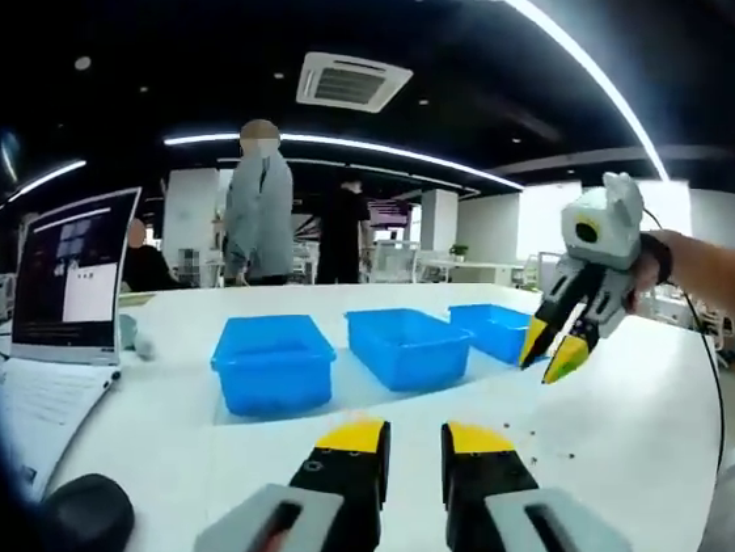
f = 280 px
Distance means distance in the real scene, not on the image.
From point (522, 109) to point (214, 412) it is 3.42 m.
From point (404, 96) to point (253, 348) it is 2.99 m.
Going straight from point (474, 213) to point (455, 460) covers 5.62 m.
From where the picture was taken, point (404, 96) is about 2.50 m away.
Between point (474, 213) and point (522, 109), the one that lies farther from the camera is point (474, 213).
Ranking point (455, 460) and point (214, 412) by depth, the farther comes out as point (214, 412).
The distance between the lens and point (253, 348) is 0.37 m.
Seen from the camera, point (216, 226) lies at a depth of 3.53 m.
